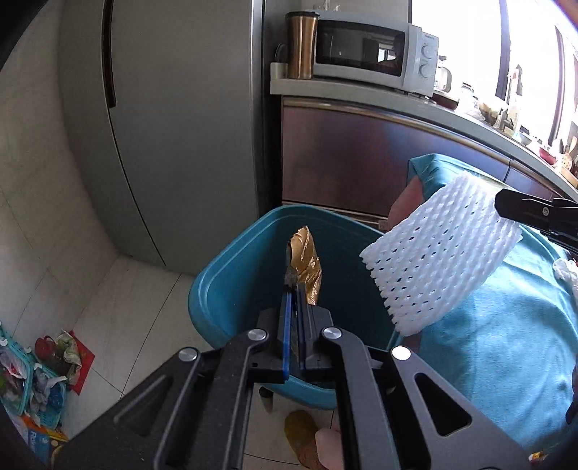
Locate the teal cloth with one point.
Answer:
(506, 307)

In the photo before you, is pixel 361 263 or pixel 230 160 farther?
pixel 230 160

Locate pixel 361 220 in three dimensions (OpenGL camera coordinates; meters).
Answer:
(0.218, 0.042, -0.672)

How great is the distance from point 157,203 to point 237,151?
1.276 ft

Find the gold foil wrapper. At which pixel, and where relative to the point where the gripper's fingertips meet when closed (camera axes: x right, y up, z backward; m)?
[307,267], offset (0.010, 0.014, -0.005)

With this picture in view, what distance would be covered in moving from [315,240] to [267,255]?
67 millimetres

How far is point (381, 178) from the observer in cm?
57.8

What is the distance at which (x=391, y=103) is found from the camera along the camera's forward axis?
1.422ft

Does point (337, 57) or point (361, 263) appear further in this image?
point (337, 57)

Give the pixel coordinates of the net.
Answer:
(440,260)

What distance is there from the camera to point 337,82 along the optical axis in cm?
46.4

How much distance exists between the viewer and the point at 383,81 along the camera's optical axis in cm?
52.8

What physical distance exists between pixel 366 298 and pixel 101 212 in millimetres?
1176

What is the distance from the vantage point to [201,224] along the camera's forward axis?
2.311 feet

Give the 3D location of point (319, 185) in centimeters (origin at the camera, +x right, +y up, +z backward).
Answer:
(8.1, 14.2, -63.8)

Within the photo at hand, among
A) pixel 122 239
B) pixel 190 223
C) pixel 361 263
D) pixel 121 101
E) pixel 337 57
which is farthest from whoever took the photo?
pixel 122 239

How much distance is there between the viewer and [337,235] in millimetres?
276

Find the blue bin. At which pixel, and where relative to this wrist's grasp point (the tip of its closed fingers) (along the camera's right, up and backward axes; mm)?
[231, 260], offset (-63, 6, -99)

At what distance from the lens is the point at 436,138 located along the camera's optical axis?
0.456 meters

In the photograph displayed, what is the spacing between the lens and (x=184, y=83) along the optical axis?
15.69 inches

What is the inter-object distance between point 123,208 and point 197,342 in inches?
25.06
